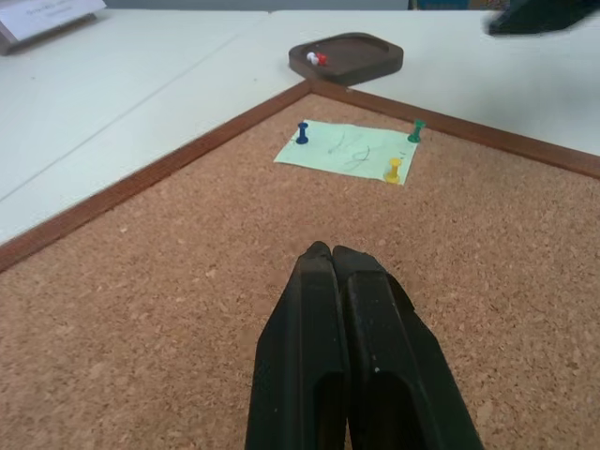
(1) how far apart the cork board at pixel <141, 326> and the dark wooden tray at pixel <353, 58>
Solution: I get 28.9 centimetres.
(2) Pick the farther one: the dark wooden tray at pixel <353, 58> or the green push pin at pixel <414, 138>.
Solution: The dark wooden tray lies farther out.
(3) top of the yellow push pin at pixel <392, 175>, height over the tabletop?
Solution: It reaches 2.0 centimetres.
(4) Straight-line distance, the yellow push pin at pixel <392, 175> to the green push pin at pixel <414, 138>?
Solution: Estimated: 4.0 centimetres.
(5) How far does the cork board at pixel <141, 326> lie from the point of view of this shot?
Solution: Approximately 13.9 centimetres.
